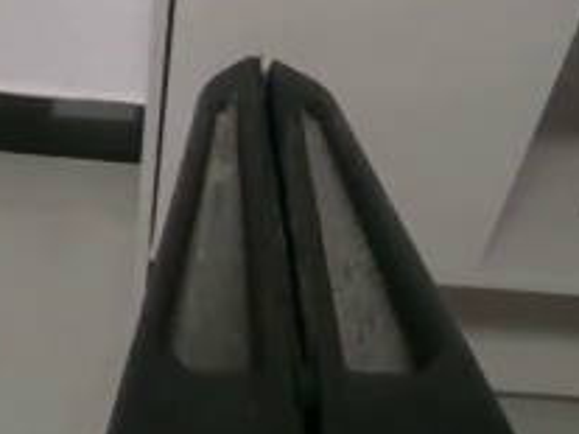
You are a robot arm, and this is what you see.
How far off is the spot at x=4, y=233 from the spot at x=74, y=267, in cm? No need to be exact.
6 cm.
How far is the spot at x=535, y=368 away from the spot at x=23, y=264, in cm? No need to be exact.
34 cm.
From the spot at x=563, y=432, how far is the spot at x=314, y=60, in cm? No need to be exact.
32 cm.
Between the spot at x=311, y=4 and the spot at x=563, y=432, which is nearer the lens?
The spot at x=311, y=4.
How far does the spot at x=4, y=233 lie from the point of view of this shot, in cm? No need to be exact.
61 cm.
